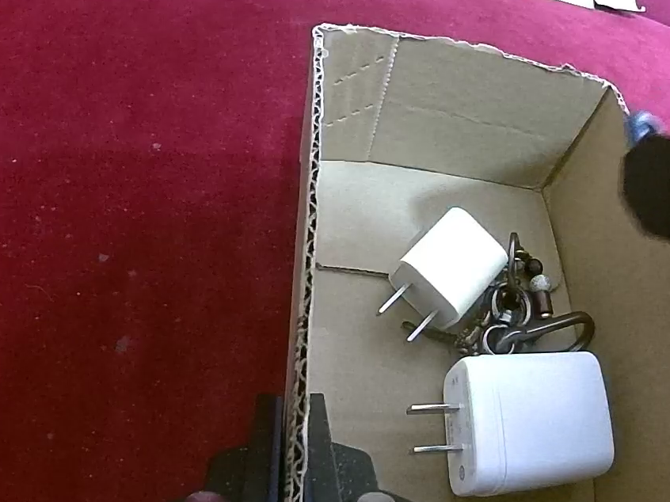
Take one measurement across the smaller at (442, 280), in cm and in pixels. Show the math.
Real size ≈ 2.8 cm
Opposite edges: (408, 249), (471, 307)
Size in pixels = √((471 - 408)² + (307 - 249)²) = 86 px
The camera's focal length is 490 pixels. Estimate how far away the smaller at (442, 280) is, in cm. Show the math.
Depth = focal length · real size / size in pixels = 490 · 2.8 / 86 = 16.0 cm
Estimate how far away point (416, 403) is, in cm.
15.5
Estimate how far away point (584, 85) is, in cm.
15.0
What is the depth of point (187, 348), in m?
0.165
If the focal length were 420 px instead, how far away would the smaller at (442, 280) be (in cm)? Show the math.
Depth = focal length · real size / size in pixels = 420 · 2.8 / 86 = 13.7 cm
